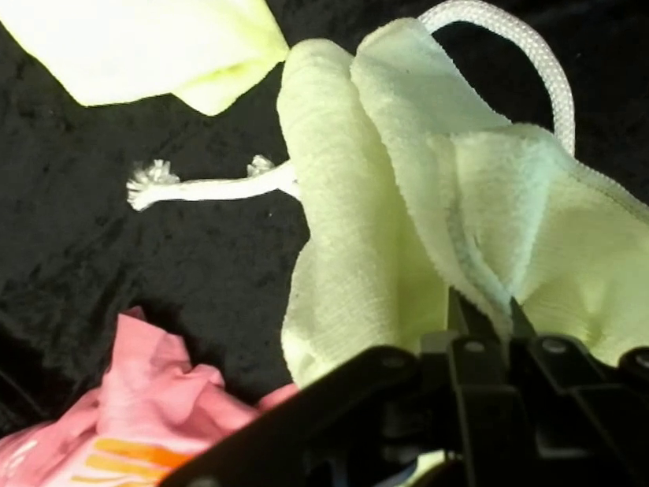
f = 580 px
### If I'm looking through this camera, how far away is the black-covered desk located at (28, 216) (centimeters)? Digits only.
43.8

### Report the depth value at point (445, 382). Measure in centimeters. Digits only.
11.6

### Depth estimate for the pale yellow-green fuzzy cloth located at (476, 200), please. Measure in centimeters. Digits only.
16.1

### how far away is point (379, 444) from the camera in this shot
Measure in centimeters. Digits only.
11.9

